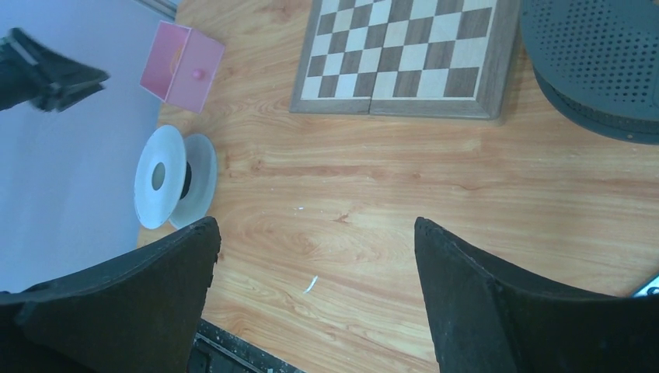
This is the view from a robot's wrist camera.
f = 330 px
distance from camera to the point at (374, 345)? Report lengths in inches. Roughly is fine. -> about 15 inches
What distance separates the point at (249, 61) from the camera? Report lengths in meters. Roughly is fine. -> about 0.61 meters
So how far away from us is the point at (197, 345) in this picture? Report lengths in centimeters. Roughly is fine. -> about 58 centimeters
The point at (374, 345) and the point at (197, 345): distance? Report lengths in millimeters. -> about 360 millimeters
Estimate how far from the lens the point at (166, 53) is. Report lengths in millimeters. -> about 751 millimeters
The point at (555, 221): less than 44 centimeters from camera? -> yep
